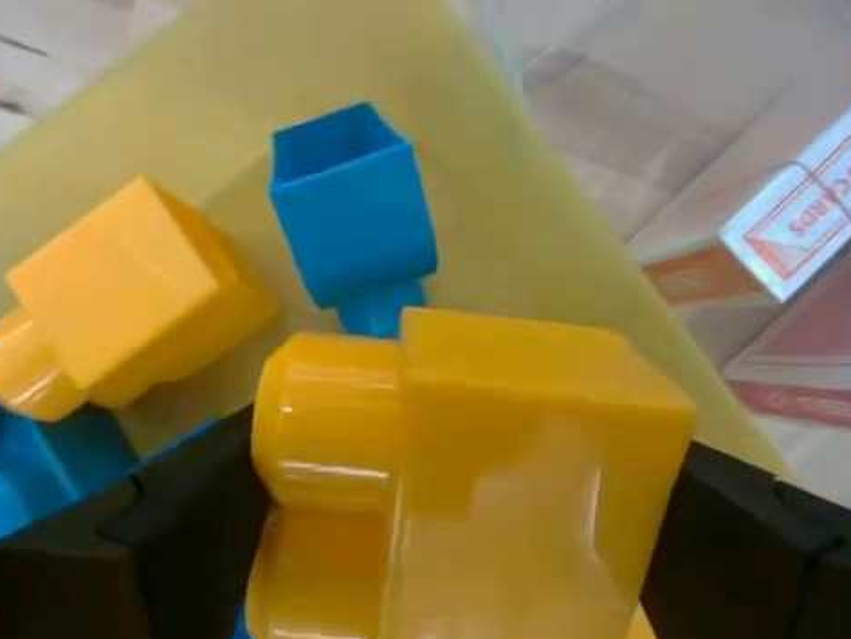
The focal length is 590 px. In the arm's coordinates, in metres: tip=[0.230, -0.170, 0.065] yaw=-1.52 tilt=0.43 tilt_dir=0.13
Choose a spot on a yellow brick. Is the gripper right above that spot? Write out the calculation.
Yellow brick: pixel (469, 472)
Where the gripper would land: (436, 429)
Offset right in the picture ≈ 0.003 m
Offset up in the picture ≈ -0.003 m
Picture right, in the arm's axes = (cos(yaw), sin(yaw)) = (cos(-1.52), sin(-1.52)) = (0.051, -0.999)
Picture up, in the arm's axes = (-sin(yaw), cos(yaw)) = (0.999, 0.051)
Move = offset right × picture right + offset up × picture up = 0.003 × (0.051, -0.999) + (-0.003) × (0.999, 0.051) = (-0.003, -0.003) m
Target = tip + move = (0.230, -0.170) + (-0.003, -0.003) = (0.227, -0.173) m
Length of the move = √((-0.003)² + (-0.003)²) = 0.004 m
Lined up (within 0.02 m)? 0.004 < 0.02, so yes
